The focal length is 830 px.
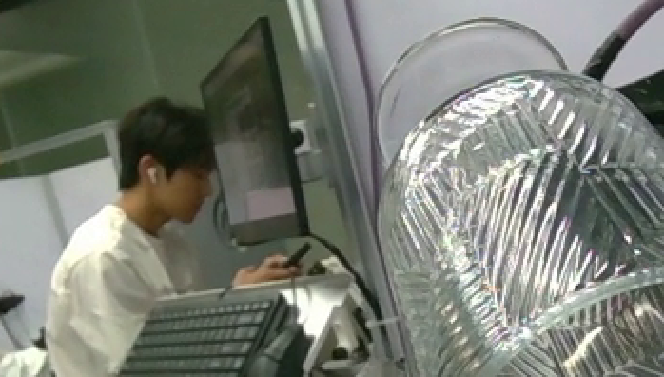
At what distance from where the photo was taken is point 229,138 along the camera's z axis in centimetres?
94.9

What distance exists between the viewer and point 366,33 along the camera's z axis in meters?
0.903

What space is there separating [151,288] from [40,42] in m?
2.799

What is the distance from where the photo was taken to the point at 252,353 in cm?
90.0

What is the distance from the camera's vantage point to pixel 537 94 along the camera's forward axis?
0.169 m

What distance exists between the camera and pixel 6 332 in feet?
14.168

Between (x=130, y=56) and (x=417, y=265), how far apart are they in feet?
13.424

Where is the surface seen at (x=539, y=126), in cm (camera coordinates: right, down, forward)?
(4.1, -1.2, 16.0)

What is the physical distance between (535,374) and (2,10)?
4559 millimetres

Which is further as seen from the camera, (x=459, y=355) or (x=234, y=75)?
(x=234, y=75)

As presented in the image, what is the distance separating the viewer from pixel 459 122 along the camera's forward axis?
17.2cm

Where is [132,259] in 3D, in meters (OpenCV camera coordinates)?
(-0.412, 0.154, 1.809)

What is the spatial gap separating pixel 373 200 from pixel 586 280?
30.86 inches

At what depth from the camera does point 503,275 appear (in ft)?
0.451

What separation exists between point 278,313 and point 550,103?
76.9 cm

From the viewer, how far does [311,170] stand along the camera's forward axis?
918 mm

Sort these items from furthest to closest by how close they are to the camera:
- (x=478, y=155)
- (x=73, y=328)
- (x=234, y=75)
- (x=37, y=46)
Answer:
(x=37, y=46), (x=73, y=328), (x=234, y=75), (x=478, y=155)

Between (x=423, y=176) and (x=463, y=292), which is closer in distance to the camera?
(x=463, y=292)

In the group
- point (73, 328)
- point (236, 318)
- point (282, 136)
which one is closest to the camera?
point (282, 136)

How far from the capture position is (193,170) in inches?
73.68

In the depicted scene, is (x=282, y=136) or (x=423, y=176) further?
(x=282, y=136)

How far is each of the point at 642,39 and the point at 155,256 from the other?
4.245ft

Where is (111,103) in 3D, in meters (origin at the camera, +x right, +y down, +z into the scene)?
(-1.024, -0.391, 4.155)
